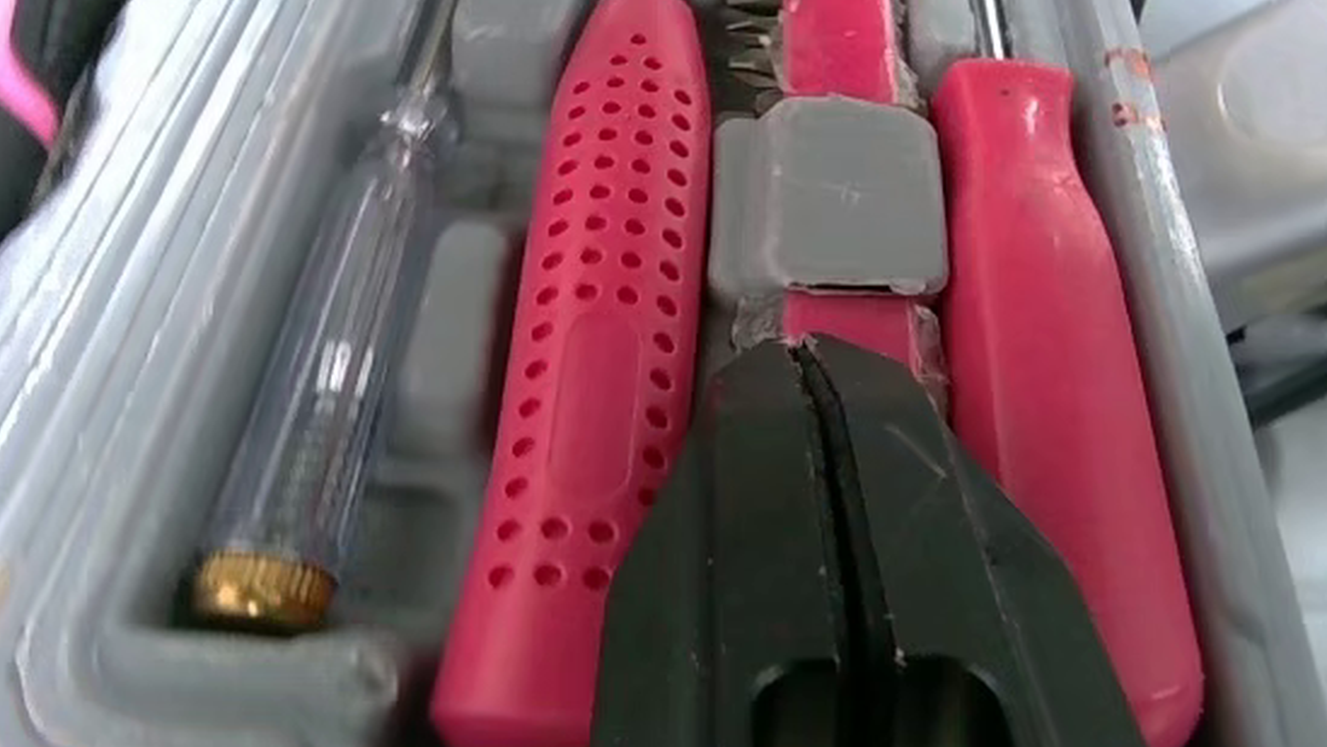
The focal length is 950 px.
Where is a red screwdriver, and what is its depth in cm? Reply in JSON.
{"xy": [1045, 325], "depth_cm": 10.3}
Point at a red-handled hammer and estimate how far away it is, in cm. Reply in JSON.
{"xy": [607, 349], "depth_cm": 9.4}
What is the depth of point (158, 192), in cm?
9.5
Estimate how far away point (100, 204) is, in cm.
9.2
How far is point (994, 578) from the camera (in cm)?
6.1
